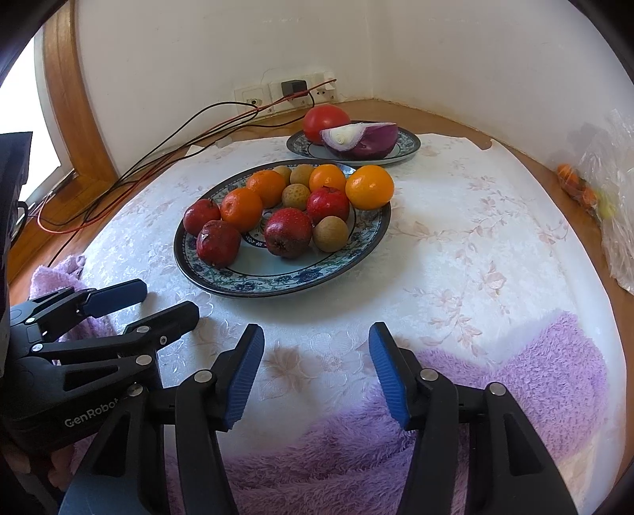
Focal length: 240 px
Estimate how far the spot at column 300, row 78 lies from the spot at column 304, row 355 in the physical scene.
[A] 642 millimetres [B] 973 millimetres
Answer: A
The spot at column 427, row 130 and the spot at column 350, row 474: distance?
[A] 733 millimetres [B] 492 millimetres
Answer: B
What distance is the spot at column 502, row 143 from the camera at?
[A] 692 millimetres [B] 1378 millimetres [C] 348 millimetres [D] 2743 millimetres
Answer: C
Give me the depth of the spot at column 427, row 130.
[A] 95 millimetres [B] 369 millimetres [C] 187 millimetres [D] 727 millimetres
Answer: B
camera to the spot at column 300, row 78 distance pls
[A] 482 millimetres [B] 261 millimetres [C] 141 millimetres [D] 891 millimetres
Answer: A
